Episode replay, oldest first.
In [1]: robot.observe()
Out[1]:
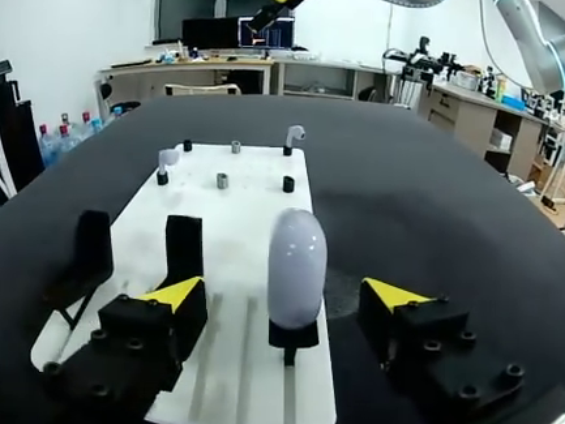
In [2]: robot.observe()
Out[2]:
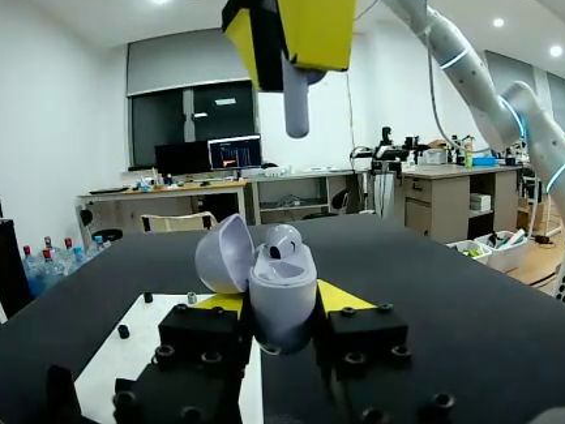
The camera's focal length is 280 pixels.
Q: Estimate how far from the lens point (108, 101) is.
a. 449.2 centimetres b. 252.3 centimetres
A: b
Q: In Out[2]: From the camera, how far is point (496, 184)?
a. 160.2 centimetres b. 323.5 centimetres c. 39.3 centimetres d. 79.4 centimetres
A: a
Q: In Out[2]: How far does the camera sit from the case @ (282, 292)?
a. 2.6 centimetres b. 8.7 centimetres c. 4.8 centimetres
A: b
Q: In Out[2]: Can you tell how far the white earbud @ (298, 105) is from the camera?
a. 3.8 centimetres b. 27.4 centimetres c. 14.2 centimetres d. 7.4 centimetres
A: d
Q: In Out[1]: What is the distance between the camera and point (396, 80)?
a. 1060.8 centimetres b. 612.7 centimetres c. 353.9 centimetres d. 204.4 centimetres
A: d
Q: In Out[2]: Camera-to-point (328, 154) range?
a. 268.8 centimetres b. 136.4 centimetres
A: a
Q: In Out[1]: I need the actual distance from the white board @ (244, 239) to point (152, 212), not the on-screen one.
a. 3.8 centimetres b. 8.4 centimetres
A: b
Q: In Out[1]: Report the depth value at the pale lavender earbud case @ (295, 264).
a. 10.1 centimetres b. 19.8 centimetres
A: a
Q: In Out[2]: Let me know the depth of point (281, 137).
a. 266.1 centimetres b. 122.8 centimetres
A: a
